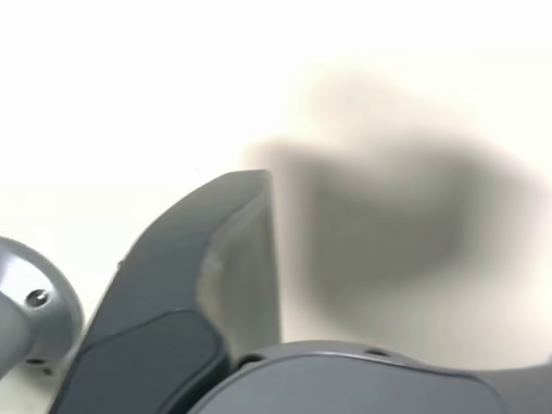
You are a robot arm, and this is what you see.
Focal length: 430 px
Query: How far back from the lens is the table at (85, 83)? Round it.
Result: 22 cm.
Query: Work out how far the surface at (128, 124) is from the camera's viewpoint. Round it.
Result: 23 cm.
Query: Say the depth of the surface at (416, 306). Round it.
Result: 25 cm.
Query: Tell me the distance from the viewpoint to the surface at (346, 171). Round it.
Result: 22 cm.
